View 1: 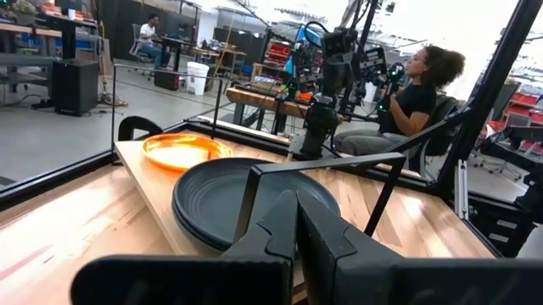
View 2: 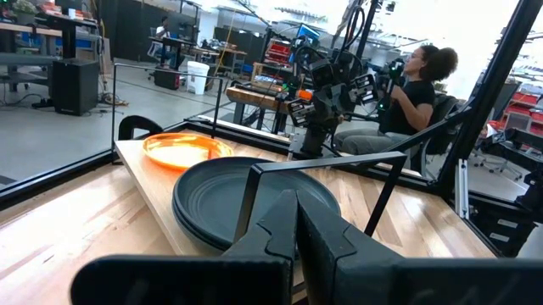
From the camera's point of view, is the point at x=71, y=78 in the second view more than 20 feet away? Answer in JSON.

{"answer": false}

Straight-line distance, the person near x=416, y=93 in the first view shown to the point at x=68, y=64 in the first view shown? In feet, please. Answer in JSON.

{"answer_ft": 11.6}

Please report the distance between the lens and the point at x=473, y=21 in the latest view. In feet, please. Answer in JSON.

{"answer_ft": 13.4}

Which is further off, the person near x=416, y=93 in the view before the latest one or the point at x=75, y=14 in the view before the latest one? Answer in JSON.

{"answer": "point at x=75, y=14 in the view before the latest one"}

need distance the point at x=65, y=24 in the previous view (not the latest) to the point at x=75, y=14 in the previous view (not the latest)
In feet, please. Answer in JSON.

{"answer_ft": 1.8}

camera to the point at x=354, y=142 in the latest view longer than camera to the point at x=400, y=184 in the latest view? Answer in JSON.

{"answer": true}

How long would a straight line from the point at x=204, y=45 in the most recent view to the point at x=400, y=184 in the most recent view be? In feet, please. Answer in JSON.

{"answer_ft": 16.1}

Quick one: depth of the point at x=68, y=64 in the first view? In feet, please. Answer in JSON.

{"answer_ft": 9.9}

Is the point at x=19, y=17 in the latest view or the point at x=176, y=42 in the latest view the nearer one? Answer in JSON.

{"answer": "point at x=19, y=17 in the latest view"}

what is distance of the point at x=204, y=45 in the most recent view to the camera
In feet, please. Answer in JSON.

{"answer_ft": 16.2}

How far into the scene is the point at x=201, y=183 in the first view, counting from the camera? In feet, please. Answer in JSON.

{"answer_ft": 1.2}

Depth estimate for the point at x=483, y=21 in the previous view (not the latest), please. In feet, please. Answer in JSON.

{"answer_ft": 13.4}

